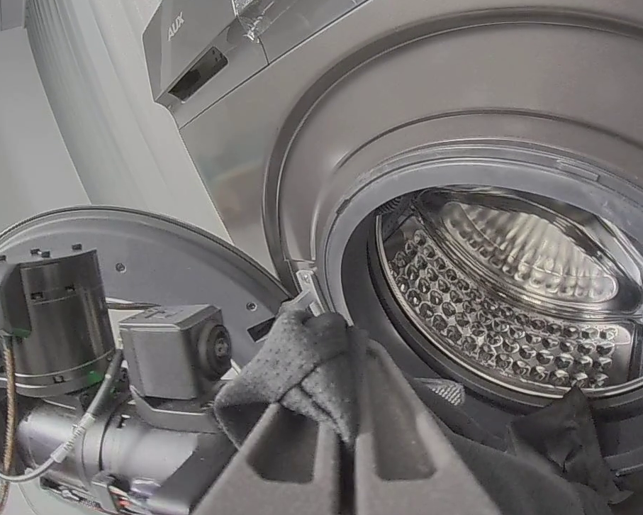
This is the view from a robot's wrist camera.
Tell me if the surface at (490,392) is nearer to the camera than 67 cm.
Yep.
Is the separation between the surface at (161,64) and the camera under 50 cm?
Yep.
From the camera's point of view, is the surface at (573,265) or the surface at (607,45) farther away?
The surface at (573,265).
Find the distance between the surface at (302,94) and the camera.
22.9 cm.
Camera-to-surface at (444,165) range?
19.4 cm.
